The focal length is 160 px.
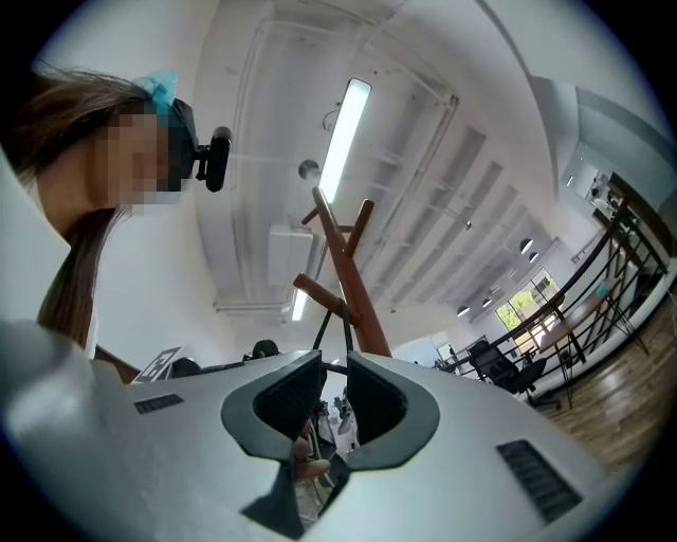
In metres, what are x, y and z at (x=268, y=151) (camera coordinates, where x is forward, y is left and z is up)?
(1.369, 0.720, 1.235)

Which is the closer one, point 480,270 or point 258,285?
point 258,285

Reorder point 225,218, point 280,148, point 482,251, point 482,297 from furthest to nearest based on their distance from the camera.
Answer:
point 482,297, point 482,251, point 225,218, point 280,148

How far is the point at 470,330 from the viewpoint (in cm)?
514.2

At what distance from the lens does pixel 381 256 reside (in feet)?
10.907

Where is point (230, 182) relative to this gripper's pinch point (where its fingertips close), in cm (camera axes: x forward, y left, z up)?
(126.5, 111.7, 97.3)

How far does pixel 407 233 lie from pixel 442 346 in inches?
177.95

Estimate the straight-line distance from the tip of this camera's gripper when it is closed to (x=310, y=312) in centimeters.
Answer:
402.6

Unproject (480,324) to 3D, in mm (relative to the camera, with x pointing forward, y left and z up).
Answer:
(4834, -5634, -2133)

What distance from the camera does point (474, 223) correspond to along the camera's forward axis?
302.2 cm

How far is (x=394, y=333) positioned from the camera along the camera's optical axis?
4313 millimetres

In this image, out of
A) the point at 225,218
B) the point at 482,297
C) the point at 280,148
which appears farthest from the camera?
the point at 482,297

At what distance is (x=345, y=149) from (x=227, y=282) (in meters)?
2.484

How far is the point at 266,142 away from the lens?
1.295 m

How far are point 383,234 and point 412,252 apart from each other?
1043 millimetres

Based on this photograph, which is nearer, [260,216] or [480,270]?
[260,216]

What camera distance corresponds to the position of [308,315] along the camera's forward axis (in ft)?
13.028

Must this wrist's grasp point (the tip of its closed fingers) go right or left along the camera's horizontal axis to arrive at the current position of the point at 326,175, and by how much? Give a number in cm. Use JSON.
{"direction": "left", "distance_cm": 9.4}

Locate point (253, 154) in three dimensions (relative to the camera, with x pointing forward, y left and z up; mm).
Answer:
(1333, 870, 1207)

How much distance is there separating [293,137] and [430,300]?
5.899 metres

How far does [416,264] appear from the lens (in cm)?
379.3

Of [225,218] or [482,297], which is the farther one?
[482,297]

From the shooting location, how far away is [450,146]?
5.961 feet

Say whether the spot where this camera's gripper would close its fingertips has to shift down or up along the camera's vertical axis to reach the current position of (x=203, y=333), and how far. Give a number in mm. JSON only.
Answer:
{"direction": "down", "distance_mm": 778}

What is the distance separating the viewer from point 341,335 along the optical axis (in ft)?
12.866

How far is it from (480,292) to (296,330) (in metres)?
6.493

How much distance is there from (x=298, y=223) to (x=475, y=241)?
448.7 cm
